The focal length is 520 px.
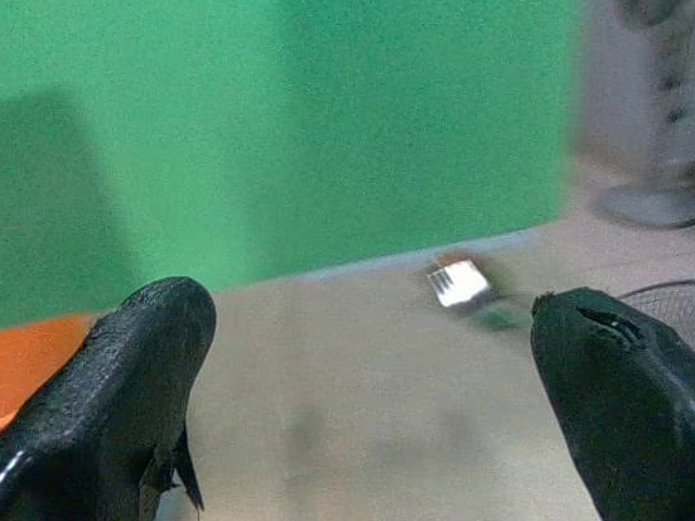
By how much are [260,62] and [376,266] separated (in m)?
0.186

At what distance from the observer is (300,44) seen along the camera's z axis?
369 mm

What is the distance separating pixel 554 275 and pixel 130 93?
1.118 ft

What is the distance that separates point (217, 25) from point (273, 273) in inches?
7.80

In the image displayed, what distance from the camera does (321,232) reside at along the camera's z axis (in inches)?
17.20

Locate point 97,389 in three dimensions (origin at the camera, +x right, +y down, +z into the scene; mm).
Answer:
(-31, 16, 62)

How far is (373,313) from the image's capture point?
381 mm

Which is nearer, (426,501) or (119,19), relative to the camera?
(426,501)

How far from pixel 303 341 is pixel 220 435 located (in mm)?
92

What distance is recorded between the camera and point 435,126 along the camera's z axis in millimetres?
414

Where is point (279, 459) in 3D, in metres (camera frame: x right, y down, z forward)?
(-0.037, 0.108, 0.275)

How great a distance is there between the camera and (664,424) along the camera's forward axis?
6.6 cm

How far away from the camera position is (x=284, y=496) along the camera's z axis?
25.5 cm

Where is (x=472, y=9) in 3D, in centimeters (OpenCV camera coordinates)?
(9.0, -18.2, 37.8)

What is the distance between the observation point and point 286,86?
1.246 feet

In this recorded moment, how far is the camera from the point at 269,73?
14.70 inches

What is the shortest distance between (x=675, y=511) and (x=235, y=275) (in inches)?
15.76

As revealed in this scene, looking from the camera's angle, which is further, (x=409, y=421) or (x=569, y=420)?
(x=409, y=421)

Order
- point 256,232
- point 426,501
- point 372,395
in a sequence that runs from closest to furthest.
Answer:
point 426,501 < point 372,395 < point 256,232

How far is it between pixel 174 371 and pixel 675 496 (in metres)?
0.071

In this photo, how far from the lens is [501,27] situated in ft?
1.271

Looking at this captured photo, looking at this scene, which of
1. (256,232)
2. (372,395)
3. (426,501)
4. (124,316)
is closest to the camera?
(124,316)

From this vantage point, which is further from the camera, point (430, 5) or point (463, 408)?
point (430, 5)
